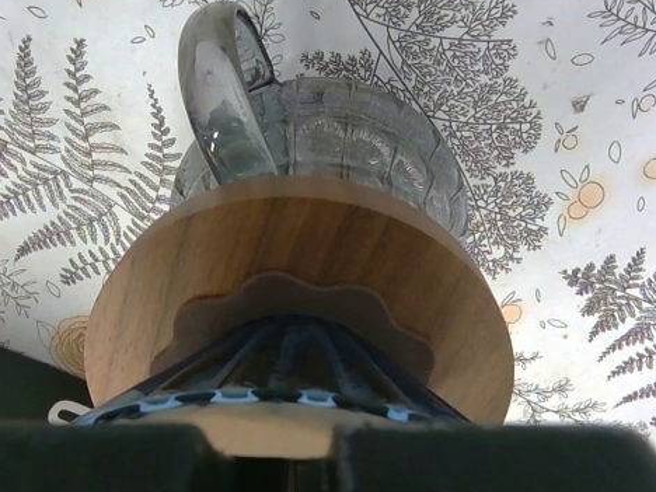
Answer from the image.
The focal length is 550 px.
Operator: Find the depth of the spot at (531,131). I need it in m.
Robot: The depth is 0.210 m.
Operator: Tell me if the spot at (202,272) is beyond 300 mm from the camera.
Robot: no
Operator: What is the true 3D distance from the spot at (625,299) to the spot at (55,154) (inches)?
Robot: Approximately 9.7 in.
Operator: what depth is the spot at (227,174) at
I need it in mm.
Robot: Its depth is about 124 mm.
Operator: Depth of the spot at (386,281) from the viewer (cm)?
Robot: Its depth is about 11.2 cm.
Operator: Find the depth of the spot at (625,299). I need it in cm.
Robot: Around 24.2 cm.
